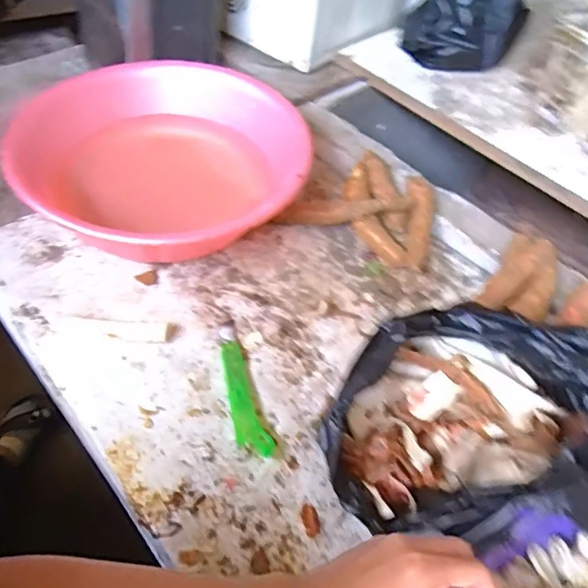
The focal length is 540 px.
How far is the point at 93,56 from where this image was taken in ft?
3.281

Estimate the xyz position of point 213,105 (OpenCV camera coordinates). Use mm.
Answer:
(-130, -305, 840)

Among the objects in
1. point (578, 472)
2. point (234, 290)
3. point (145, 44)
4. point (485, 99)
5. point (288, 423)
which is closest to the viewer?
point (578, 472)

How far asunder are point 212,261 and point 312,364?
199 millimetres

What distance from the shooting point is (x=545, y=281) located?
735 mm

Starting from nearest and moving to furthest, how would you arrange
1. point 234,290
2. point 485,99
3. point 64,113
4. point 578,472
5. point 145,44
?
point 578,472
point 234,290
point 64,113
point 145,44
point 485,99

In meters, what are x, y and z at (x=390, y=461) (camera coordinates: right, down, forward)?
(0.088, 0.157, 0.560)

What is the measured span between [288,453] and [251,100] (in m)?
0.521

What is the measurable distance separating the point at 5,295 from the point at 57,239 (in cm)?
11.2

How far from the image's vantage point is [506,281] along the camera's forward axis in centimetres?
73.0

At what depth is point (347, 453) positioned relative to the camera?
548 mm

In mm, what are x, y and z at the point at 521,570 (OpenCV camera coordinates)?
(191, 234, 530)

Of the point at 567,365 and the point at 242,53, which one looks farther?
the point at 242,53

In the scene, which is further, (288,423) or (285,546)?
(288,423)

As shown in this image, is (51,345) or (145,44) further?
(145,44)

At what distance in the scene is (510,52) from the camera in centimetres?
119.3

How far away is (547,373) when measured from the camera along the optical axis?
0.569 m

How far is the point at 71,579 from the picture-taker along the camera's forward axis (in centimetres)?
34.3

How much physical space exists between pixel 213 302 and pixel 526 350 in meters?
0.353

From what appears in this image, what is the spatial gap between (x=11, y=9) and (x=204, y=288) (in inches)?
73.13

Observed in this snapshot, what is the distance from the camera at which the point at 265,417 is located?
610 mm

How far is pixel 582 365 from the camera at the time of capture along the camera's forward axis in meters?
0.541

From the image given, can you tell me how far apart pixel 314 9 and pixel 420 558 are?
0.881 meters
